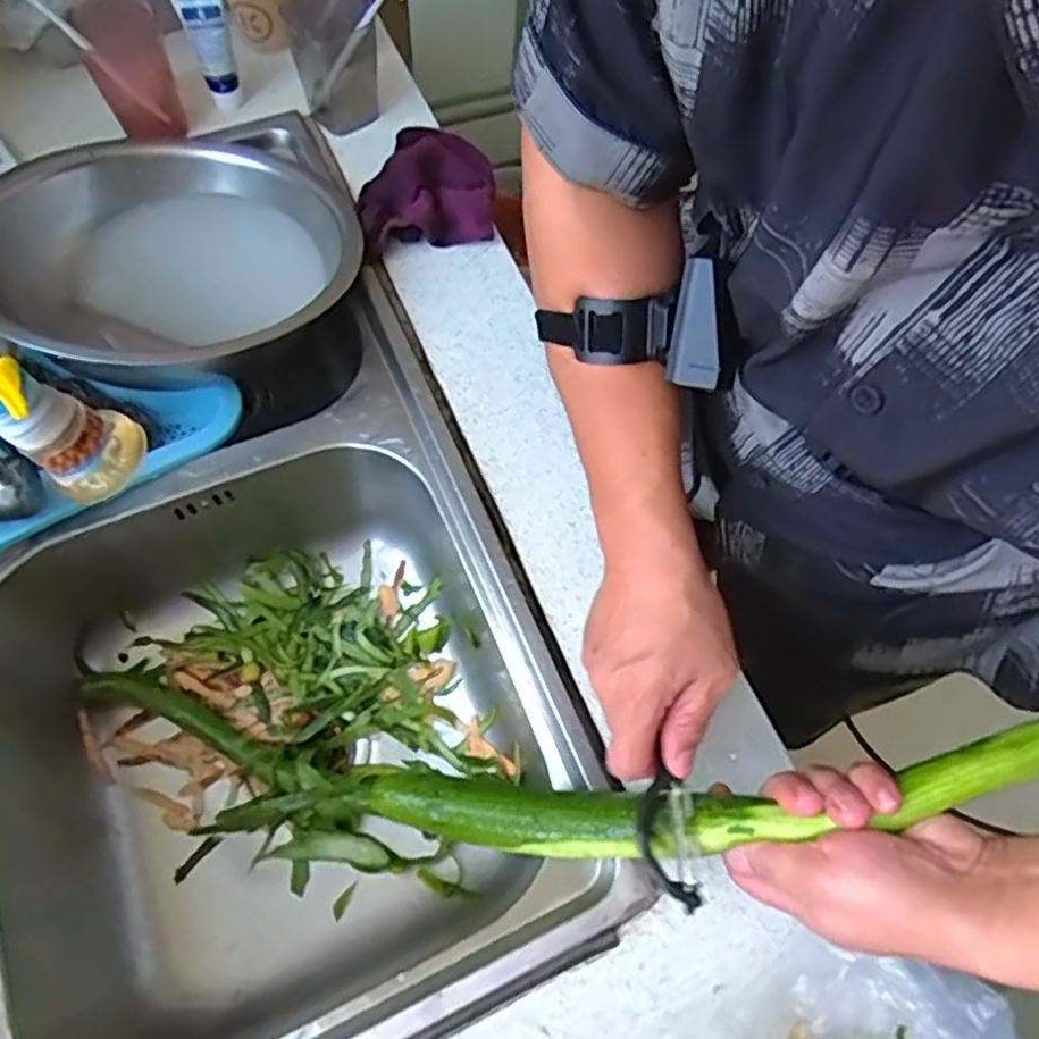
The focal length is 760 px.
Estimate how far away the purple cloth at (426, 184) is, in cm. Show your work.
Endpoints: (358, 195), (496, 195)
Real span ≈ 12.9 cm
Apparent span = 496 − 358 = 138 px
Distance from the camera = focal length × real span / apparent span = 760 × 12.9 / 138 = 71.0 cm
